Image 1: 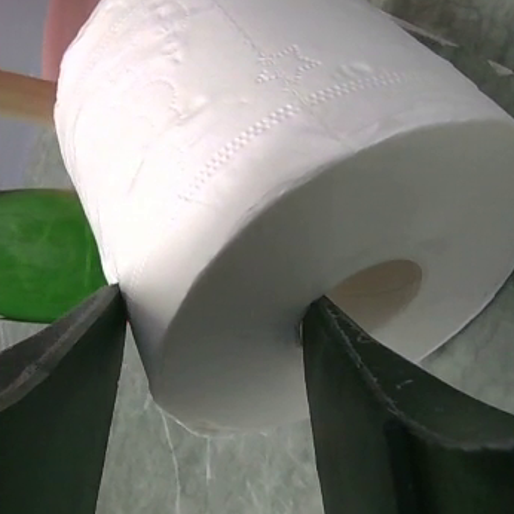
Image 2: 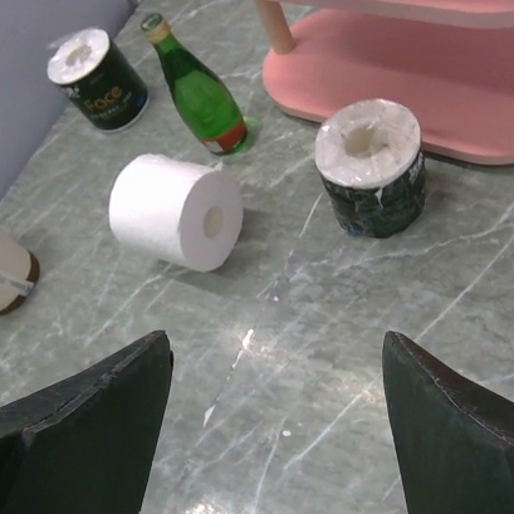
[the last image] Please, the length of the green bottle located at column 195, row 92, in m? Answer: That's around 0.182 m.
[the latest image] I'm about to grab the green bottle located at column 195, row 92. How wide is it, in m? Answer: Something like 0.053 m.
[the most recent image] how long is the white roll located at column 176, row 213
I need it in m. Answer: Roughly 0.147 m.
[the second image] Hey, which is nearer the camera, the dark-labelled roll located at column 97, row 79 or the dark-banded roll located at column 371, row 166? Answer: Should be the dark-banded roll.
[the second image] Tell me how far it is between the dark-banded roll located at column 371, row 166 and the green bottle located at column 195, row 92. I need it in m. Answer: That's roughly 0.244 m.
